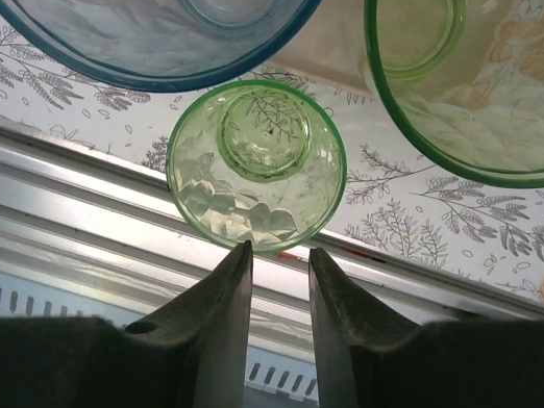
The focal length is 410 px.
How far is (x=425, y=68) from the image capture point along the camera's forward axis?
8.46 inches

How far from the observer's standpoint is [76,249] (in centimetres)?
27.4

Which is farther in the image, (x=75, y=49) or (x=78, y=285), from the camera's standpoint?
(x=78, y=285)

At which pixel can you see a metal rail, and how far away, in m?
(75, 195), 0.260 m

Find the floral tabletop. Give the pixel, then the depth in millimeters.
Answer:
(450, 215), 254 millimeters

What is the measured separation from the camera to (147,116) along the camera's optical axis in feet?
0.781

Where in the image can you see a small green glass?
[255, 163]

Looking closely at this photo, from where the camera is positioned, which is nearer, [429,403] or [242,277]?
[429,403]

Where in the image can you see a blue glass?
[148, 18]

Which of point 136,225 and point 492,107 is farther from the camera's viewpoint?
point 136,225

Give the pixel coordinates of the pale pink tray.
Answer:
(336, 39)

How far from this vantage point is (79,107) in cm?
23.8

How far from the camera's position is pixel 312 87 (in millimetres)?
227

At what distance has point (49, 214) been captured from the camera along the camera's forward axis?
26.5 centimetres

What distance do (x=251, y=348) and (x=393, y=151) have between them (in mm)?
171

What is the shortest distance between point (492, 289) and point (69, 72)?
297 millimetres

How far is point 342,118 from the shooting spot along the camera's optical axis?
0.234 m

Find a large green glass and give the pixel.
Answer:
[492,70]

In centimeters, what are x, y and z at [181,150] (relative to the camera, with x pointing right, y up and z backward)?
(-3.5, 2.1, -16.2)

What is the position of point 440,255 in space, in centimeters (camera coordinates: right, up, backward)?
(11.0, -3.4, -26.5)

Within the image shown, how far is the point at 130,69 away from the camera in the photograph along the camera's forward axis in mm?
90

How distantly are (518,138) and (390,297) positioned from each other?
0.662ft

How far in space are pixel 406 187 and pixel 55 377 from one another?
0.238 metres
